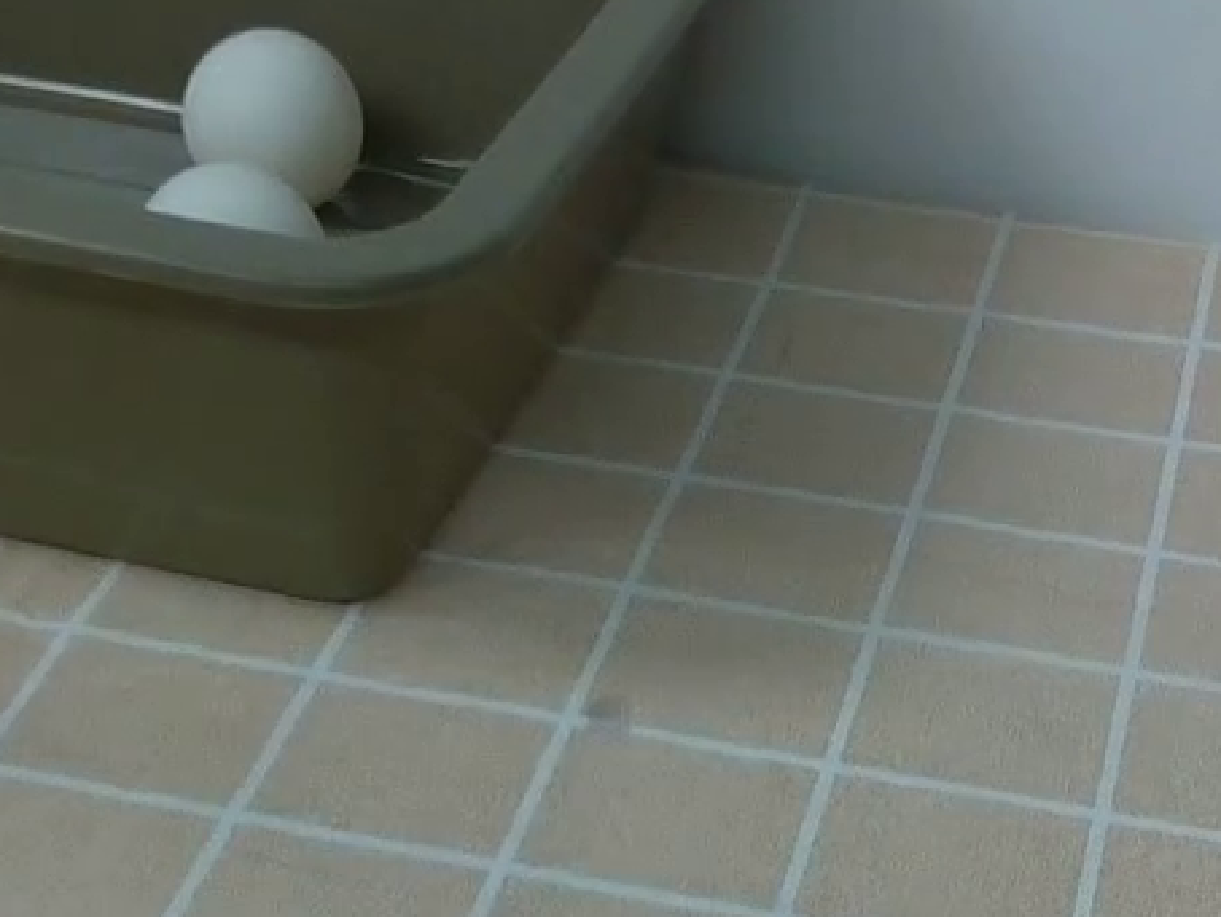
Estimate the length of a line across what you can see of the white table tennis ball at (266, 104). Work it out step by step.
Physical size ~ 4.0 cm
Edge pixels: (188, 77), (361, 137)
Size in the image = sqrt((361 - 188)**2 + (137 - 77)**2) = 183 px
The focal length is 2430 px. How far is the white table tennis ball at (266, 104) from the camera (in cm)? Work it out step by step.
Depth = focal length * physical size / size in the image = 2430 * 4.0 / 183 = 53.1 cm
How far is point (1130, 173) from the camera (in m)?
0.571
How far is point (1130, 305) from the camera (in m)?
0.554
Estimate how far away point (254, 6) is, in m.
0.581
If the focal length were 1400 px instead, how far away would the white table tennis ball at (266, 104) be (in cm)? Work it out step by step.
Depth = focal length * physical size / size in the image = 1400 * 4.0 / 183 = 30.6 cm
